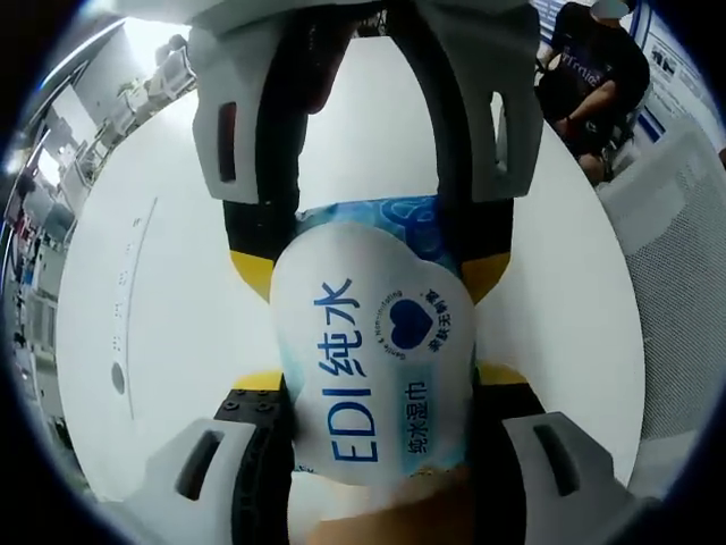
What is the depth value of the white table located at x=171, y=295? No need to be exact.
Approximately 164 mm
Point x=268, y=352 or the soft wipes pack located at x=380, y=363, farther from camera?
Point x=268, y=352
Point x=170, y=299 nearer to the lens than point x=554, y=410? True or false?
False
